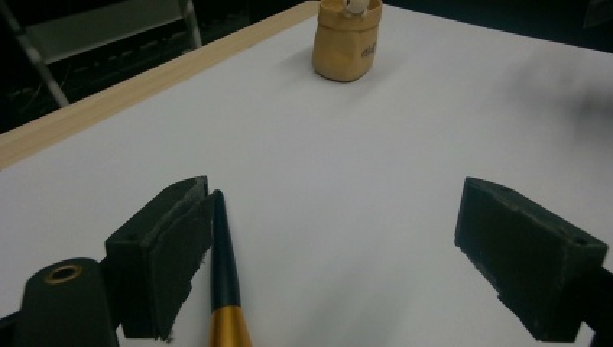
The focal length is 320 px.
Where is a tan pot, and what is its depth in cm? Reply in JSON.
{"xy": [346, 35], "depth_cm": 33.9}
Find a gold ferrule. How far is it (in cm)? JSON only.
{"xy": [230, 320], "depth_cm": 16.7}
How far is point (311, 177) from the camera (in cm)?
26.8
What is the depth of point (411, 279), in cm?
20.6
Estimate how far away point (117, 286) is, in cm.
6.5
